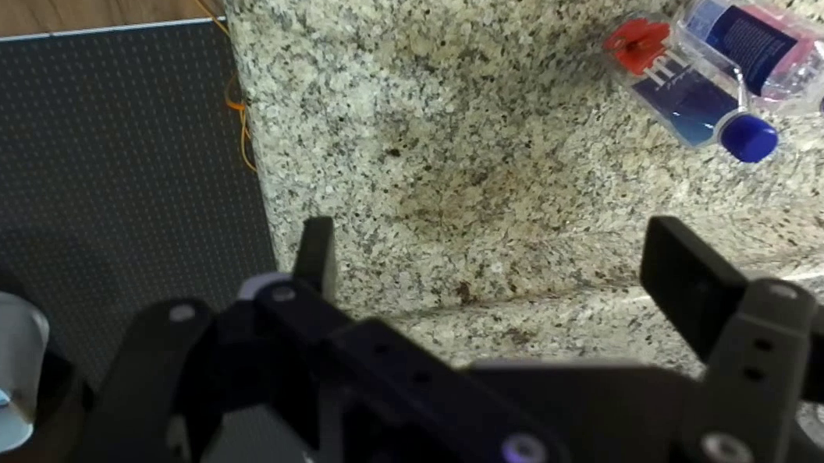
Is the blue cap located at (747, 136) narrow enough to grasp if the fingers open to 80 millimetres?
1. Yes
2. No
1
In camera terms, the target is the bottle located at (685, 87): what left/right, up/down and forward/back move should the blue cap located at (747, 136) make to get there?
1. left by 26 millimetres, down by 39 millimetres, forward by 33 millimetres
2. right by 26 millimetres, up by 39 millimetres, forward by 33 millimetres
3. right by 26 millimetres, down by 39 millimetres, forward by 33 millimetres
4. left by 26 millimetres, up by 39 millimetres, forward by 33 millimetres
4
